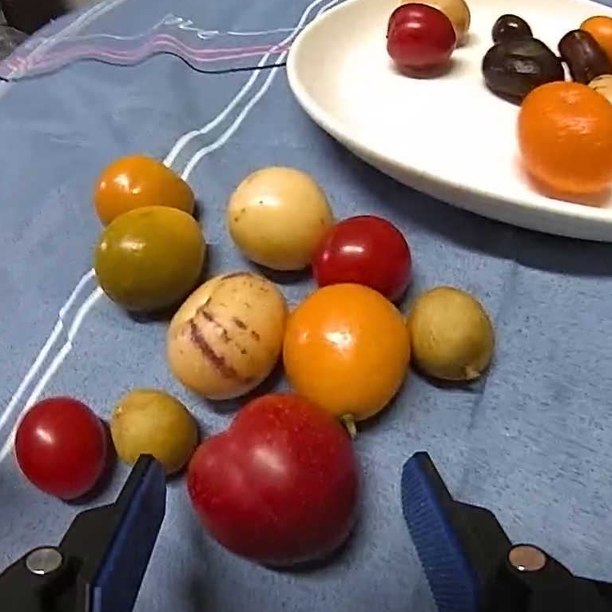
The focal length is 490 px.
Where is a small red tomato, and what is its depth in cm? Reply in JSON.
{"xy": [366, 251], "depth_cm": 14.7}
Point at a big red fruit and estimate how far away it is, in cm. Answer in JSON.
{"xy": [273, 486], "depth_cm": 10.4}
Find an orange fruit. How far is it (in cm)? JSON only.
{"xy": [570, 132], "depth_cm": 14.7}
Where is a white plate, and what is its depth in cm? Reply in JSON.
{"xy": [442, 136], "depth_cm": 20.4}
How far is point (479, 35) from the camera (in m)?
0.26
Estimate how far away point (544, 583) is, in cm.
6.5
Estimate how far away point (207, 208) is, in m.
0.21
